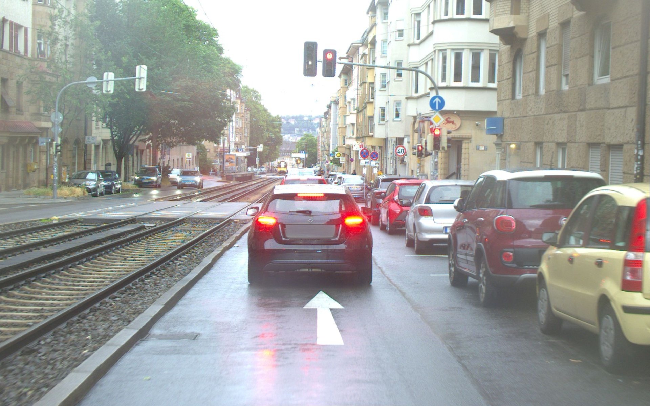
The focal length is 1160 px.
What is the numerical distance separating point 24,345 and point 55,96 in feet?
168

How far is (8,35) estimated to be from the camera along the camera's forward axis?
61137 millimetres

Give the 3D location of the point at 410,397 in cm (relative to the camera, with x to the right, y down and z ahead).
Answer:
(62, 140, 823)

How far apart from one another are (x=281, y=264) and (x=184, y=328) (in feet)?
12.8

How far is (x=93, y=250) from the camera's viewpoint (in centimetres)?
2345

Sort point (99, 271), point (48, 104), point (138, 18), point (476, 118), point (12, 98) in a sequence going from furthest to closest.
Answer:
point (138, 18), point (48, 104), point (12, 98), point (476, 118), point (99, 271)

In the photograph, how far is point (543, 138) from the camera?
3421 cm

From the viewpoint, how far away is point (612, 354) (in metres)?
9.23

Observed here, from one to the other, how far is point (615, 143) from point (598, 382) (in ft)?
57.4

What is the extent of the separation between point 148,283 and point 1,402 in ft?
28.4

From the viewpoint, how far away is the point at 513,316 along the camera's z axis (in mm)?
13148

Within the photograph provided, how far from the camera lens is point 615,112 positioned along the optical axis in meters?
25.9

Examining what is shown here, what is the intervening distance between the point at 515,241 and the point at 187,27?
6719 cm

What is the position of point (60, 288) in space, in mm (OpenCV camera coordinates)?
(-3696, 1256, 16339)

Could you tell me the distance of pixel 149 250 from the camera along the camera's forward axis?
24977mm

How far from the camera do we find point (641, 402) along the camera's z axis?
28.6ft

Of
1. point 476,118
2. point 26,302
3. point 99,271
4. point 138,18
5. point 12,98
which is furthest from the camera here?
point 138,18

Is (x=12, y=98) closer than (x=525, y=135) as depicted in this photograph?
No

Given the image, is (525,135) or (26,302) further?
(525,135)

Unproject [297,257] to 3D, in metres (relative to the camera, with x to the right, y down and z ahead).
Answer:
(-0.34, 0.79, 15.59)

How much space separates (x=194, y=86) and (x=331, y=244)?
63.4 metres

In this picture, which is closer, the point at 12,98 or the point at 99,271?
the point at 99,271

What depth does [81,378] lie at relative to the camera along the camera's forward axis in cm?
829
